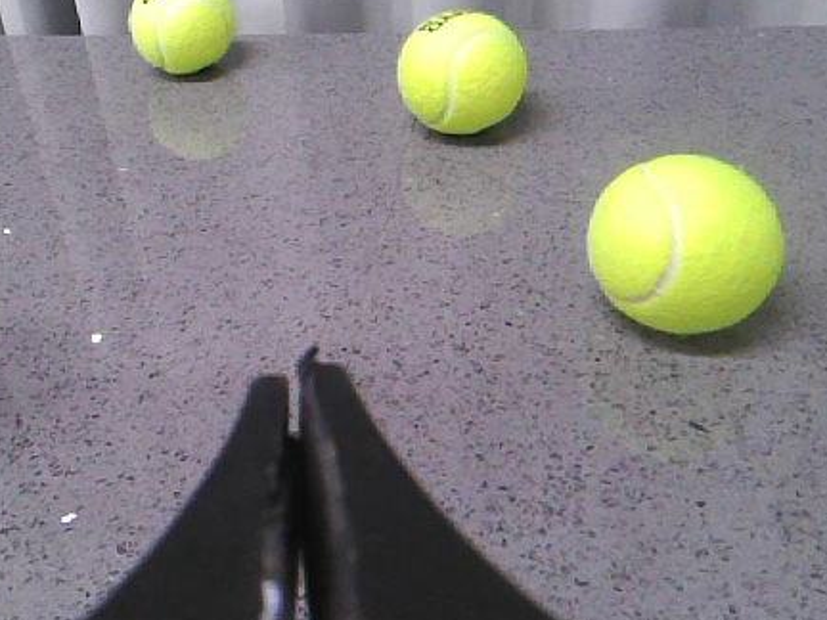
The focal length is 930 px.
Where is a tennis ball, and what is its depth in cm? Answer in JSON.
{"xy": [686, 243], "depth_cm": 31.9}
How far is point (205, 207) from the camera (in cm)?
46.7
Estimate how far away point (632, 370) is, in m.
0.34
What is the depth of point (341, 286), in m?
0.40
